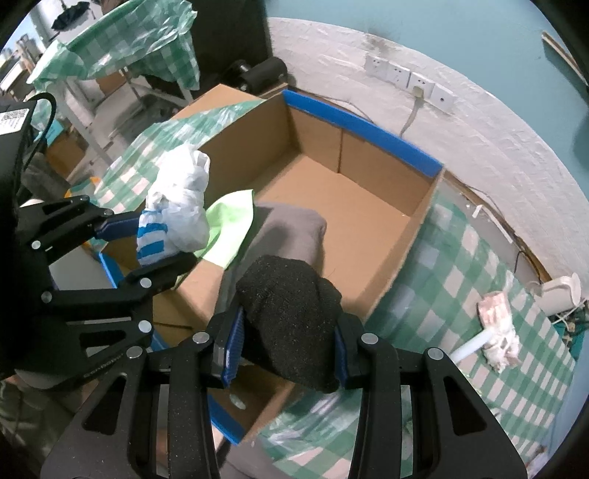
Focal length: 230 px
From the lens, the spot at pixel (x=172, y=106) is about 104.6 centimeters away.
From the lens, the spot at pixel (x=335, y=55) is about 64.5 centimeters away.
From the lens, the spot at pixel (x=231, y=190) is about 30.6 centimeters away.
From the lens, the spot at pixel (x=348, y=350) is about 7.4 centimeters away.
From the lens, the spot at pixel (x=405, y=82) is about 54.5 centimeters away.
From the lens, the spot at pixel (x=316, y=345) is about 8.8 centimeters away.
